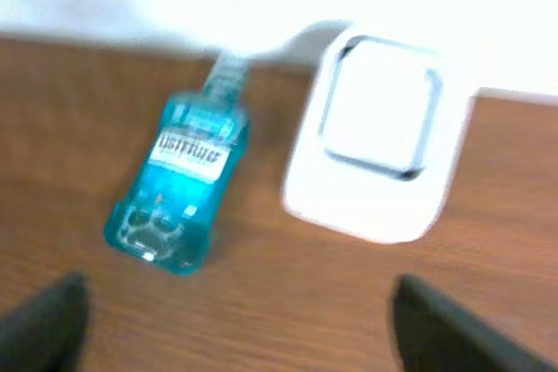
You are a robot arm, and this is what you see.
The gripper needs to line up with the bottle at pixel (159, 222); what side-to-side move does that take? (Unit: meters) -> 0.058m left.
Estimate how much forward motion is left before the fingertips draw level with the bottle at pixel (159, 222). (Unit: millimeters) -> 173mm.
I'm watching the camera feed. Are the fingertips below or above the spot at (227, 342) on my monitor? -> Above.
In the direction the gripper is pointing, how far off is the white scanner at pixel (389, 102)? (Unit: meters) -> 0.184m.
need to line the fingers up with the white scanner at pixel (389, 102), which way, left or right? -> Right.
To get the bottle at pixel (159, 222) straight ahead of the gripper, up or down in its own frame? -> Down.
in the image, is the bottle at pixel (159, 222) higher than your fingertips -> Yes.
